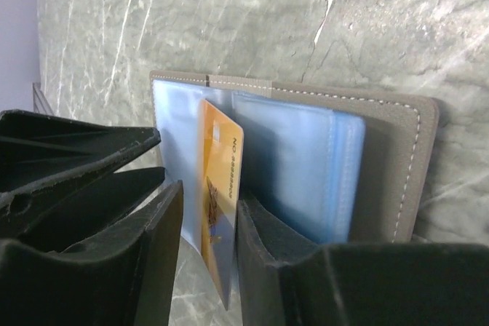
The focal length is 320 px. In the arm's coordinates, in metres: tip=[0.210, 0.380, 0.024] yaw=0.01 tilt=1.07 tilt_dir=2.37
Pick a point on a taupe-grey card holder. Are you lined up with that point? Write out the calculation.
Taupe-grey card holder: pixel (399, 115)
Spot straight below the gripper: (208, 189)
Error right in the picture ≈ 0.074 m
Error up in the picture ≈ 0.039 m
Picture right, in the arm's axes = (cos(yaw), sin(yaw)) = (cos(0.01), sin(0.01)) = (1.000, 0.010)
Picture up, in the arm's axes = (-sin(yaw), cos(yaw)) = (-0.010, 1.000)
Move = error right · picture right + error up · picture up = 0.074 · (1.000, 0.010) + 0.039 · (-0.010, 1.000) = (0.074, 0.040) m
Goal = tip + move = (0.210, 0.380) + (0.074, 0.040) = (0.284, 0.420) m
Distance to move = √(0.074² + 0.040²) = 0.084 m
Lined up (within 0.02 m)? 0.084 ≥ 0.02, so no
